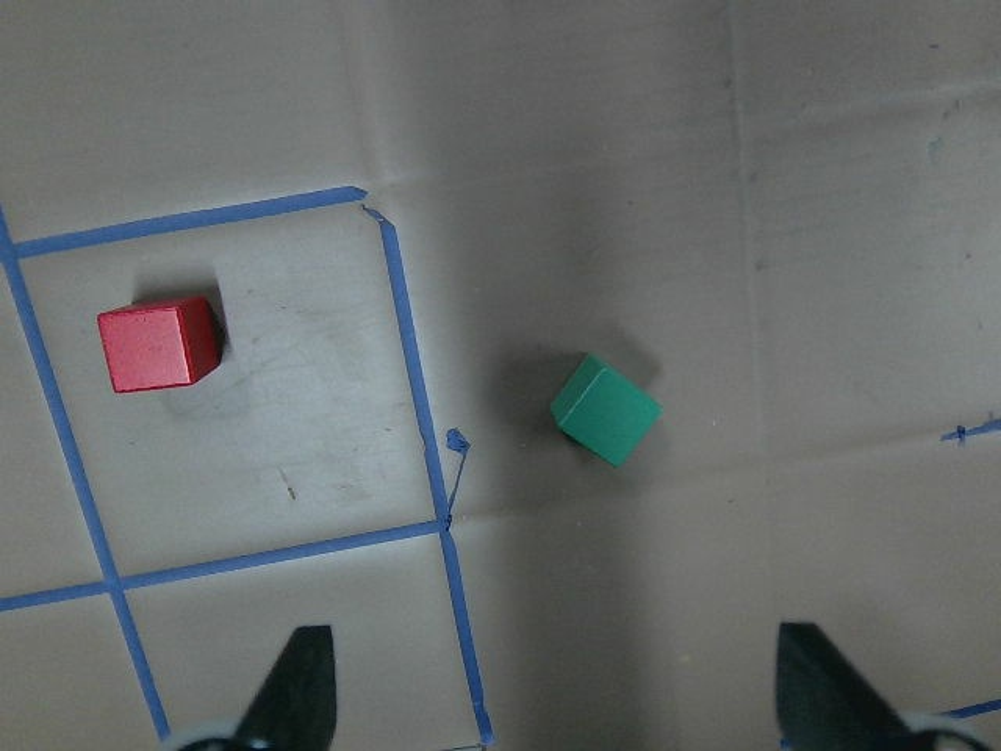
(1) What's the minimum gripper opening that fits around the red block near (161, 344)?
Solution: About 6.7 centimeters.
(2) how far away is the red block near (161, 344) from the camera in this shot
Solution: Roughly 43.0 centimeters from the viewpoint.
